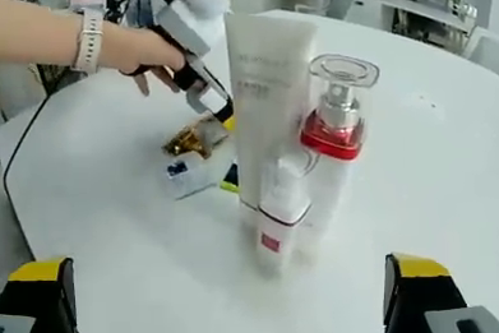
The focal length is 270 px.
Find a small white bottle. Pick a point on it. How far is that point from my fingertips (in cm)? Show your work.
Where the fingertips would meet: pixel (250, 251), depth ≈ 12.8 cm
Small white bottle: pixel (285, 197), depth ≈ 15.0 cm
Ahead = object depth - fingertip depth = 15.0 - 12.8 = 2.2 cm
Right of the fingertips ≈ 2.1 cm
Down from the fingertips ≈ -2.4 cm
Total distance = √(ahead² + right² + down²) = √(2.2² + 2.1² + (-2.4)²) = 3.9 cm
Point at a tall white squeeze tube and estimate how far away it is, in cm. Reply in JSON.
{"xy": [271, 50], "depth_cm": 14.9}
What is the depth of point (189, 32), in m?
0.257
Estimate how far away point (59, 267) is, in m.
0.085
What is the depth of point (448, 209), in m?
0.231
